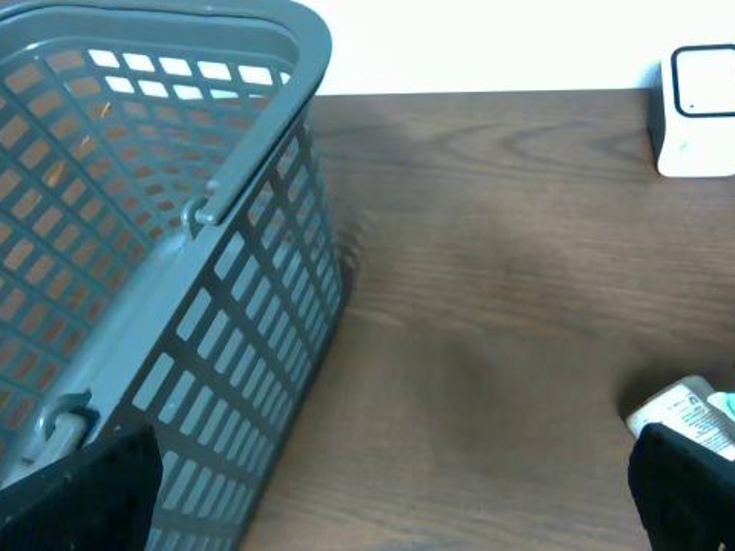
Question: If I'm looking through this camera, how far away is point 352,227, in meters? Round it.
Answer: 0.56

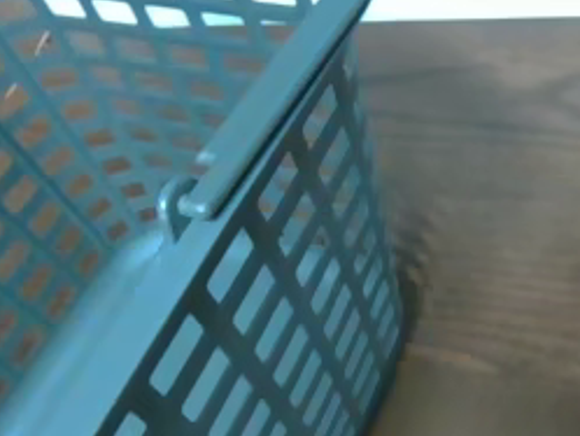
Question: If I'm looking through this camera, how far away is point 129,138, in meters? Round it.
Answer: 0.52

